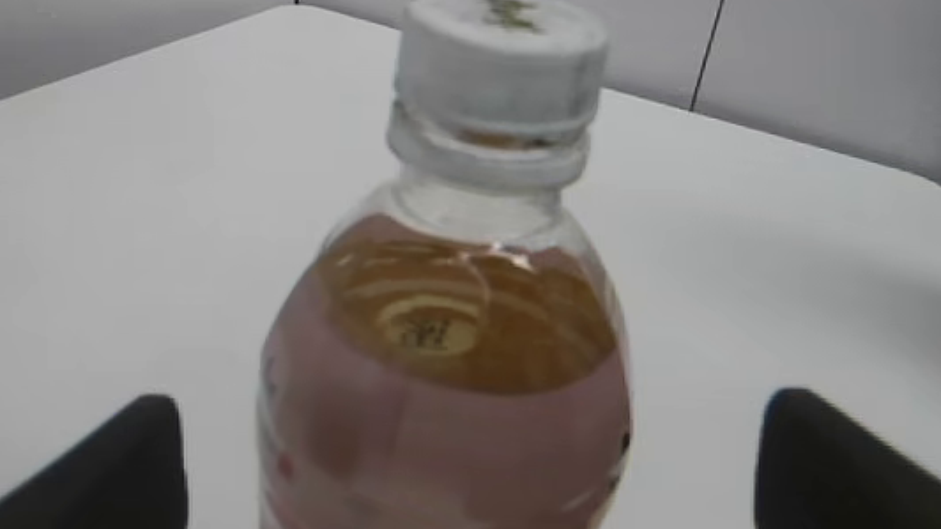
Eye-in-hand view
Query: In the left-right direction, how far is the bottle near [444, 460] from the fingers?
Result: I'd say 4 millimetres left.
